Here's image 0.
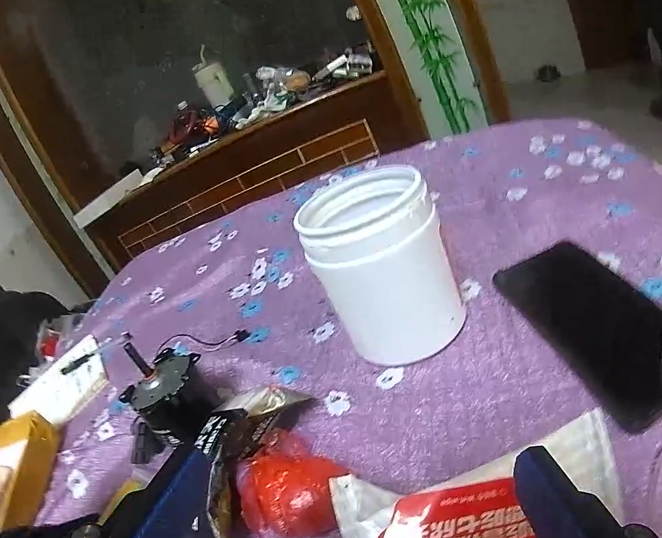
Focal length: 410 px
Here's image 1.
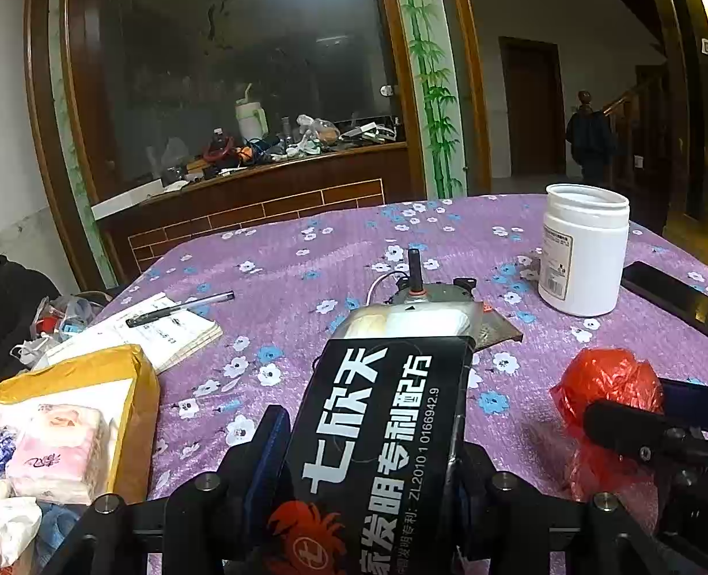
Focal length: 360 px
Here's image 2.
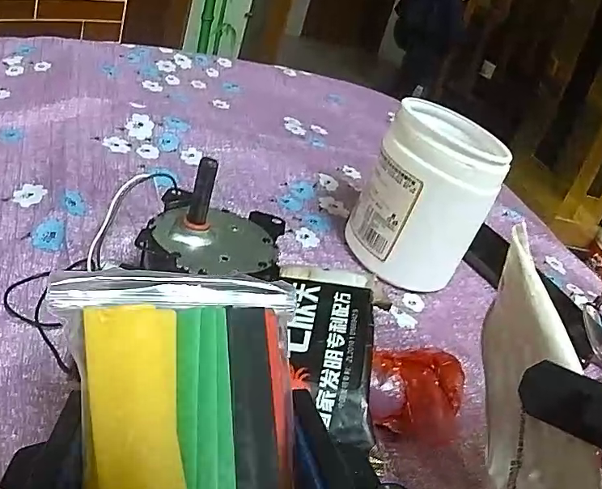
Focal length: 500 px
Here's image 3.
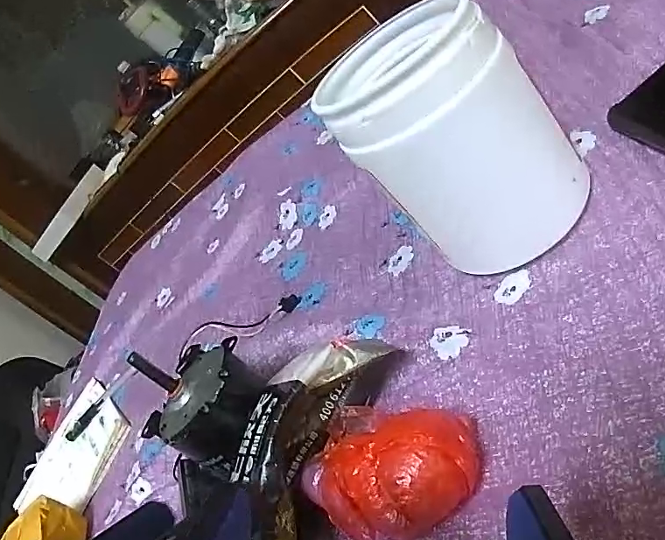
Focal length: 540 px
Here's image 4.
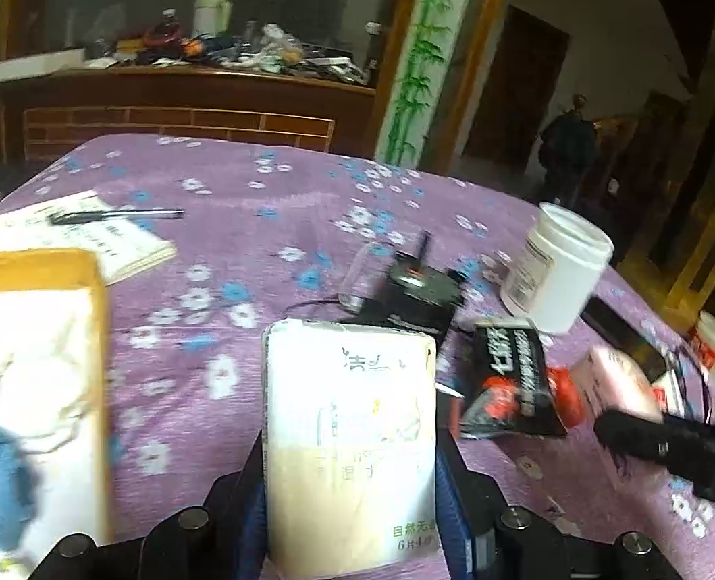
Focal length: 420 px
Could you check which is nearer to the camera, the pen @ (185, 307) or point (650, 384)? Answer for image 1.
point (650, 384)

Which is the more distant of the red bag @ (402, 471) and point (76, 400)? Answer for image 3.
point (76, 400)

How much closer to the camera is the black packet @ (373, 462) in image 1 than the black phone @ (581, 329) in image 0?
0.133 meters

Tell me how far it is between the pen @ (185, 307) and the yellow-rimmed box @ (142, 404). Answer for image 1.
~0.204 meters

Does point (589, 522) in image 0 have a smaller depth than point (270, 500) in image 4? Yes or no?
yes

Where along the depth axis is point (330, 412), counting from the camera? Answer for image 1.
~0.090 meters

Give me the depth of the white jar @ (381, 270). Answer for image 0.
~0.218 meters

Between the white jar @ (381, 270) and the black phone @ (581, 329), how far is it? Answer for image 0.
~0.123 meters

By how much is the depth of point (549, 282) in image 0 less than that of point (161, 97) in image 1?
0.849 meters

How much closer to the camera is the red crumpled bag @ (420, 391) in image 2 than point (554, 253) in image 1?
0.058 meters

